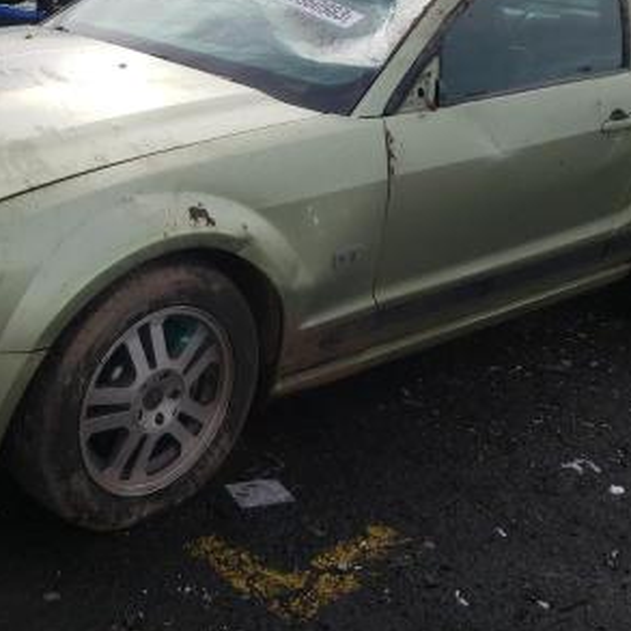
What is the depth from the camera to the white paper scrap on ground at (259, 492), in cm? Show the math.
Edge pixels: (231, 498), (287, 489)
Real span across the view: about 16.2 cm
Span in pixels = sqrt((287 - 231)^2 + (498 - 489)^2) = 57 px
Focal length: about 1070 px
Distance = focal length * real span / span in pixels = 1070 * 16.2 / 57 = 304.1 cm
